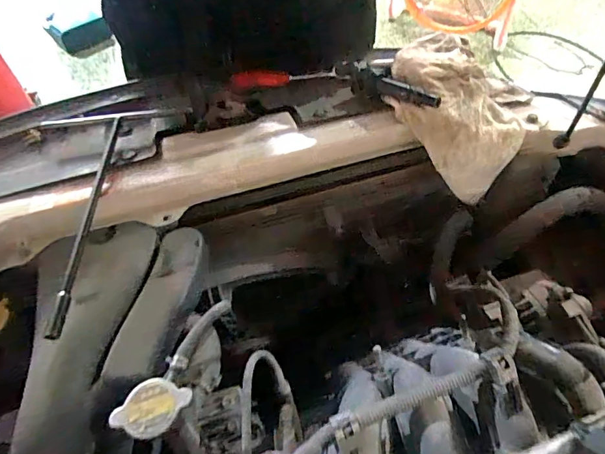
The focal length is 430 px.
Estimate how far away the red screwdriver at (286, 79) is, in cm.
65.8
